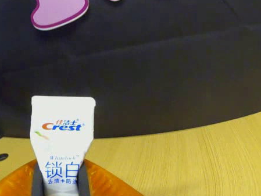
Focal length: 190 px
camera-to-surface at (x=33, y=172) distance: 105 mm
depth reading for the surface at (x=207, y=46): 317 mm
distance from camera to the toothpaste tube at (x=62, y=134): 122 mm
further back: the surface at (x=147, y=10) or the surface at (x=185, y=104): The surface at (x=185, y=104)
